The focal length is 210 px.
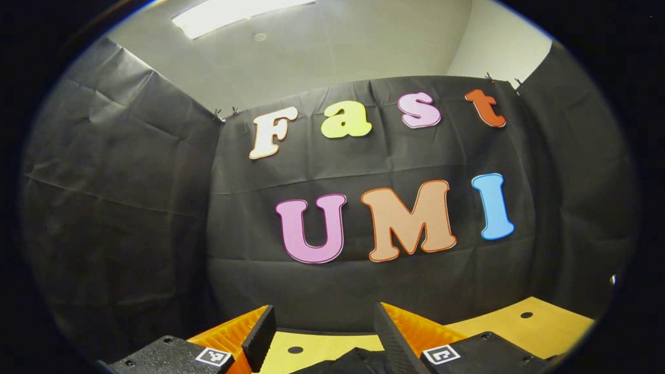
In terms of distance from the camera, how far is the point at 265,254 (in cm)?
78.4

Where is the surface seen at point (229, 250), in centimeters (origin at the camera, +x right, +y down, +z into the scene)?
(-48.6, 33.3, 83.8)

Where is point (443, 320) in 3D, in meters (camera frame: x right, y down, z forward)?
(0.431, 0.553, 0.535)

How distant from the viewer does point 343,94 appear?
0.987 m

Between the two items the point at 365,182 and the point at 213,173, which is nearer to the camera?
the point at 365,182

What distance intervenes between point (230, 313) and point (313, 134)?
41.88 inches

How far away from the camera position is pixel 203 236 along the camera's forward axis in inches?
33.64

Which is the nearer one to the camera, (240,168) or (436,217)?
(436,217)

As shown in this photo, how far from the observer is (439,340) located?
69 millimetres

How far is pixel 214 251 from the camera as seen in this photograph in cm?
85.6

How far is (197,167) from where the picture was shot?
898 millimetres

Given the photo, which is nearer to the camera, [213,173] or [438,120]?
[438,120]

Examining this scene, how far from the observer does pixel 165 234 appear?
60.5 cm

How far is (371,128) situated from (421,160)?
271 millimetres

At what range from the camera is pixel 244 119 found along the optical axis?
1137 millimetres

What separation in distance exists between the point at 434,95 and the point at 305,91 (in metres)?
0.702

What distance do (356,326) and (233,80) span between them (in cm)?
275.4

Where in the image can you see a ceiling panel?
(244, 2)
